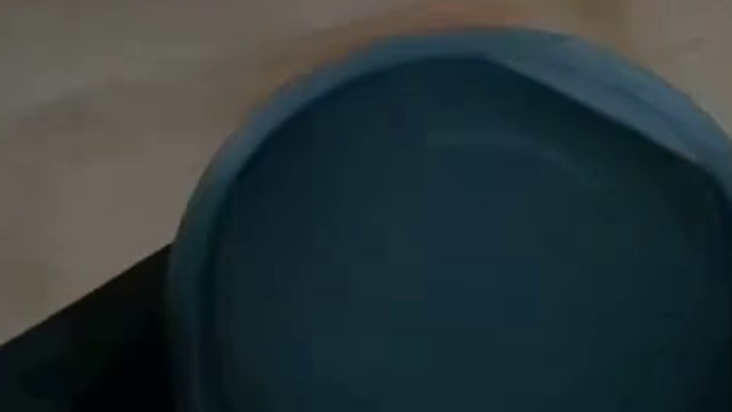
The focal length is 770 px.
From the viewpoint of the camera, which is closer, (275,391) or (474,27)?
(275,391)

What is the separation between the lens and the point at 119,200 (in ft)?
0.572

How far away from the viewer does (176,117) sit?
0.551 feet

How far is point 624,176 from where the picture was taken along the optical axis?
3.19 inches

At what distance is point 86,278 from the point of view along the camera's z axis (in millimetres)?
180

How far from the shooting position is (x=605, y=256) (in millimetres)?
84

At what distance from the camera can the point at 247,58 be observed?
163mm

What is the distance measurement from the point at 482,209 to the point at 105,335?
4.0cm

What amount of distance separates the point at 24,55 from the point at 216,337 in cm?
10.9

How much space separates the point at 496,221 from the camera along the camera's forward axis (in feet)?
0.274

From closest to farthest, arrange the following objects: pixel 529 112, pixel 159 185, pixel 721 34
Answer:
pixel 529 112, pixel 721 34, pixel 159 185

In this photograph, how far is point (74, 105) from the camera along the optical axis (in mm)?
170

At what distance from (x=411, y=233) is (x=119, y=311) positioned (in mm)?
31

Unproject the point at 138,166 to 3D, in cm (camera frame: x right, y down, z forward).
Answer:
(-5.0, -0.9, 17.2)

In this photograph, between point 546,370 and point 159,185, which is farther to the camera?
point 159,185

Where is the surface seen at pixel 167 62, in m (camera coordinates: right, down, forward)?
(-0.043, -0.031, 0.165)

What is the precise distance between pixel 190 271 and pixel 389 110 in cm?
2.7

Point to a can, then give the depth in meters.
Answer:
[484,287], 0.085 meters
